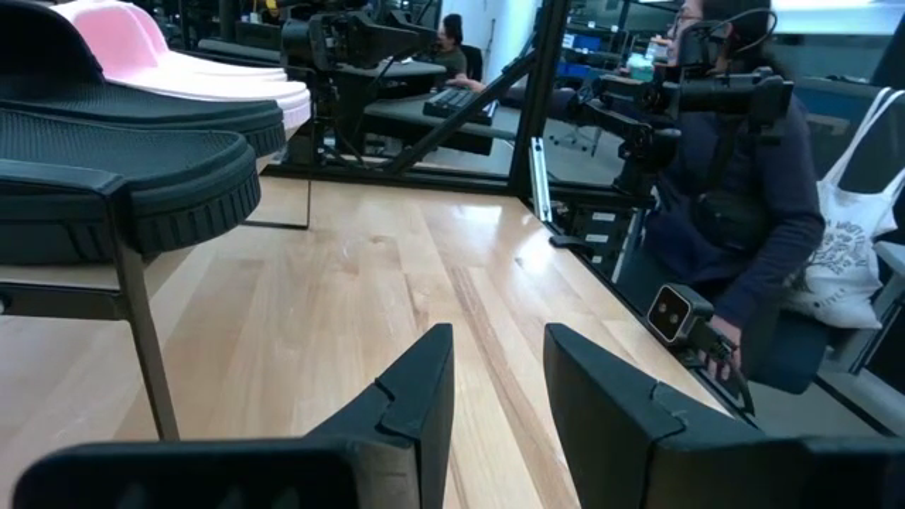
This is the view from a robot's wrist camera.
Seen from the wrist camera, the pink slide at (x=120, y=44) is offset from the fingertips by 24.6 cm to the left.
Pointing the TCP at the pink slide at (x=120, y=44) means moving it in the image up.
For the fingertips to be even with the pink slide at (x=120, y=44), the arm must advance 25.2 cm.
